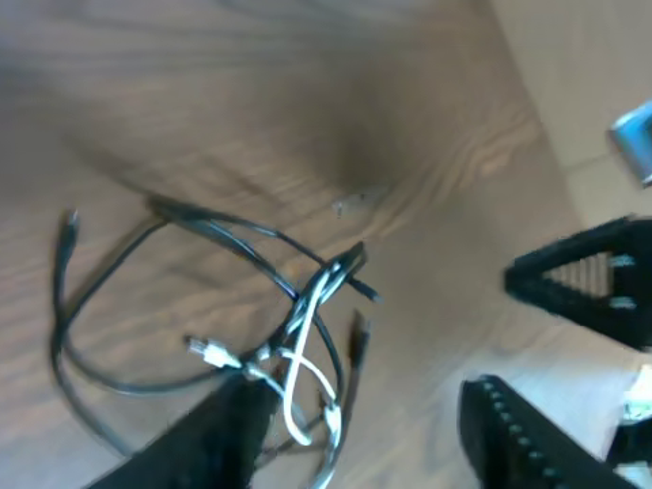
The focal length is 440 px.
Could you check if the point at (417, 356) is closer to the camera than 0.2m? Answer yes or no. no
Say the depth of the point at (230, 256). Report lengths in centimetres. 34.5cm, roughly.
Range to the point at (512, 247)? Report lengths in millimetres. Close to 600mm.
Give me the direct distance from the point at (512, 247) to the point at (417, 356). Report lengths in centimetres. approx 26.0cm
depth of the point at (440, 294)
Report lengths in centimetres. It's about 48.3cm away.
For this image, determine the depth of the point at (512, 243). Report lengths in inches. Approximately 23.7in.
